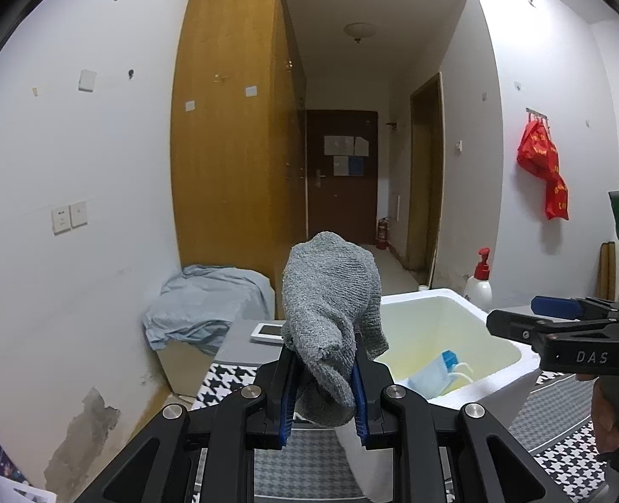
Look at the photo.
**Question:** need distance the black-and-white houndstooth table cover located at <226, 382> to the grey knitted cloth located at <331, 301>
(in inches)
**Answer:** About 13.9in.

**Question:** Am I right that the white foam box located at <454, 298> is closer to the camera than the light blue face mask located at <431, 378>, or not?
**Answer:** No.

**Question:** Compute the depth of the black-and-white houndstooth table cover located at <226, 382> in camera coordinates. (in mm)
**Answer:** About 366mm.

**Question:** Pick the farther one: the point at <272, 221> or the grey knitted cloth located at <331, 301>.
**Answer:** The point at <272, 221>.

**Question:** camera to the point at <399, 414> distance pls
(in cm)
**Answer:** About 6.1cm.

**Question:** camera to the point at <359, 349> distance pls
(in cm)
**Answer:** About 9.8cm.

